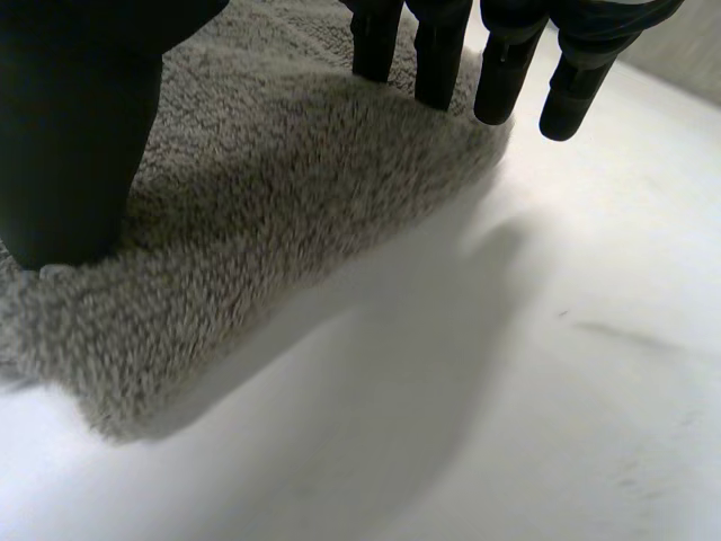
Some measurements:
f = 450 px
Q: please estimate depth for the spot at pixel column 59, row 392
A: Approximately 10.6 centimetres.
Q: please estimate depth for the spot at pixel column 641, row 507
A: Approximately 11.7 centimetres.
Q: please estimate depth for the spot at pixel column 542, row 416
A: Approximately 13.1 centimetres.
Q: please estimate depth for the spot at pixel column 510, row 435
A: Approximately 12.3 centimetres.
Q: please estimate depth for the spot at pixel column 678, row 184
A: Approximately 28.9 centimetres.
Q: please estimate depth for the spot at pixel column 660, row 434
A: Approximately 13.6 centimetres.
